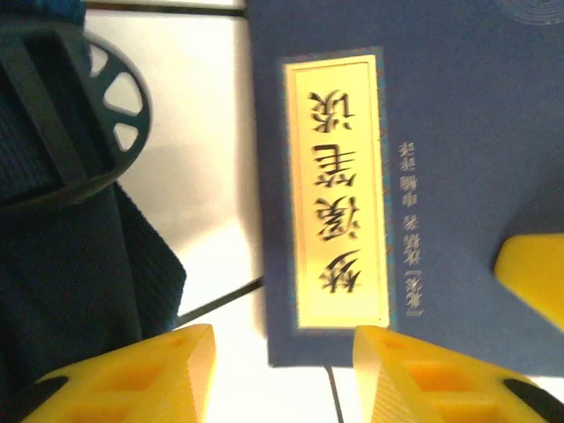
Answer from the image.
Using camera axes x right, y down, z forward, what displacement in m would take the gripper's fingertips to the buckle? -> (-0.045, -0.065, -0.034)
Assuming camera axes x right, y down, z forward, what's the position vector of the yellow label with respect to the gripper fingertips, in m? -> (0.017, -0.076, 0.030)
